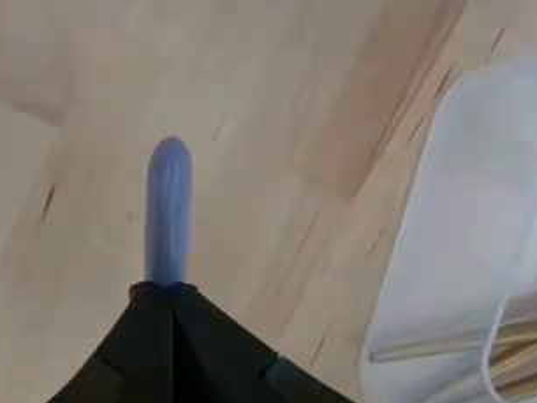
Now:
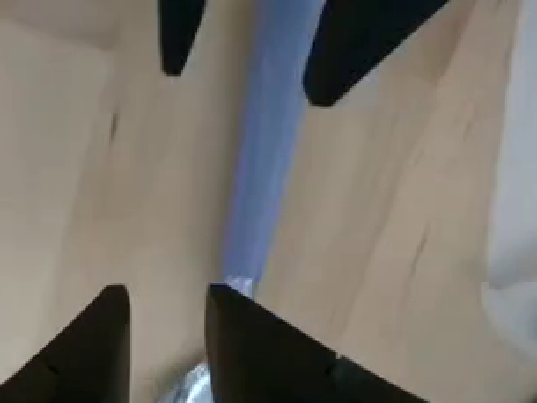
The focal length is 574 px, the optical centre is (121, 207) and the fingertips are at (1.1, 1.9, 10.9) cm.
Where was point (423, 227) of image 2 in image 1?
[324, 332]
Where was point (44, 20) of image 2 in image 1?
[1, 85]
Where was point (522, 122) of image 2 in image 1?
[413, 228]
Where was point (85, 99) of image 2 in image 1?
[26, 167]
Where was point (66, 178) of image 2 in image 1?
out of view
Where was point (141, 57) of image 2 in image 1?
[86, 137]
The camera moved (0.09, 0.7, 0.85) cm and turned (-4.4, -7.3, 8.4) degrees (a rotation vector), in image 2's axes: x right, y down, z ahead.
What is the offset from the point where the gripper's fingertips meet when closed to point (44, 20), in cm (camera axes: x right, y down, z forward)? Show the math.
In image 1: (1, 85)
Lens distortion: small
Without the rotation = (1, 85) rotated by (4.4, 7.3, -8.4) degrees = (54, 55)
Shift in y = 55 - 20 = 35 px
Pixels from centre = 55 - 207 = -152 px
Depth = (focal length * move down - pixels from centre * move ahead) / shift = (574 * 0.7 - (-152) * 0.85) / 35 = (401.8 - (-129.2)) / 35 = 531 / 35 = 15.2 cm
Right of the camera = (x - centre x) * depth / focal length = (44 - 121) * 15.2 / 574 = -2.0 cm
Down from the camera = (y - centre y) * depth / focal length = (20 - 207) * 15.2 / 574 = -5.0 cm
Offset = (right, down, depth) - fingertips = (-2.0, -5.0, 15.2) - (1.1, 1.9, 10.9) = (-3.1, -6.9, 4.3) cm
Between the fingers? no
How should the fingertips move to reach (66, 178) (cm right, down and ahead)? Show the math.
In image 1: out of view, so can't triangulate
Depth ≈ 15.8 cm
Right of the camera = (x - centre x) * depth / focal length = (66 - 121) * 15.8 / 574 = -1.5 cm
Down from the camera = (y - centre y) * depth / focal length = (178 - 207) * 15.8 / 574 = -0.8 cm
Offset = (right, down, depth) - fingertips = (-1.5, -0.8, 15.8) - (1.1, 1.9, 10.9) = (-2.6, -2.7, 4.9) cm
Between the fingers? no
